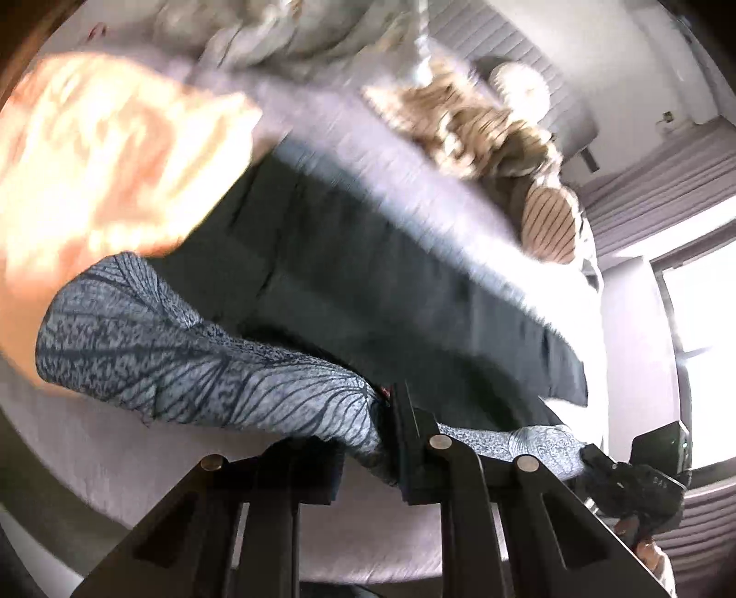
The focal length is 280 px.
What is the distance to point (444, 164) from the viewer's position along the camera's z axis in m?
0.486

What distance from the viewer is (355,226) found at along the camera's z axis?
0.925 ft

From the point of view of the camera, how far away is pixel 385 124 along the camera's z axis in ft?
1.410

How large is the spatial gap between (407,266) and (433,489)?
0.267 m

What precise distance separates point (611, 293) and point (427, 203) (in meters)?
1.534

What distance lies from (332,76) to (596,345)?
1.006m

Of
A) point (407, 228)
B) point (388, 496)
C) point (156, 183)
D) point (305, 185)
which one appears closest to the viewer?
point (156, 183)

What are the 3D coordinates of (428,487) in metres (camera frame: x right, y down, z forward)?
(0.015, 0.045, 0.062)

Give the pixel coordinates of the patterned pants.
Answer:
[184, 353]

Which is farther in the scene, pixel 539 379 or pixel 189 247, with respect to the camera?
pixel 539 379

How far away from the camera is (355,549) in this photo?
176 millimetres

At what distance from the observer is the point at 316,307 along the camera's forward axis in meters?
0.231

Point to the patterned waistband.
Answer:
[207, 363]

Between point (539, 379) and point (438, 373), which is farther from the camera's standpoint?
point (539, 379)

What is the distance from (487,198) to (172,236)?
586 mm

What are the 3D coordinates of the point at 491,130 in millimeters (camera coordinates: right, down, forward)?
(261, -389, 473)

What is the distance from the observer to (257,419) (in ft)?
0.277

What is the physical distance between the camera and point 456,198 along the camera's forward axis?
46.1 centimetres

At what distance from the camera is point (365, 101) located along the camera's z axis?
424 mm
